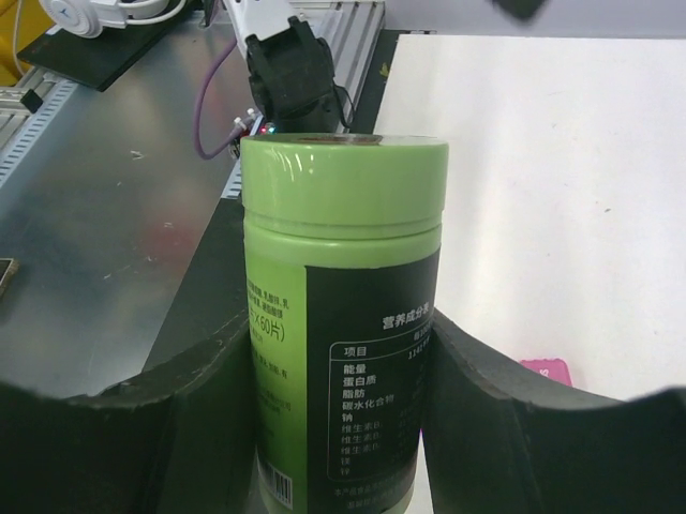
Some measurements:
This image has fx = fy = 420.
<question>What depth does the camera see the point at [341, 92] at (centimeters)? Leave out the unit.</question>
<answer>55.5</answer>
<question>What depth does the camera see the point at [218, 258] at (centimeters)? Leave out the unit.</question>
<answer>46.6</answer>
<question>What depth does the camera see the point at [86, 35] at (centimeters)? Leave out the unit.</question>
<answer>67.3</answer>
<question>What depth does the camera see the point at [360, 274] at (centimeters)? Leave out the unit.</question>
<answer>8.8</answer>
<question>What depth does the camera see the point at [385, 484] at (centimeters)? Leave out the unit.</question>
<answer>11.1</answer>
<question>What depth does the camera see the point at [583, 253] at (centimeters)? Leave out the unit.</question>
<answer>41.6</answer>
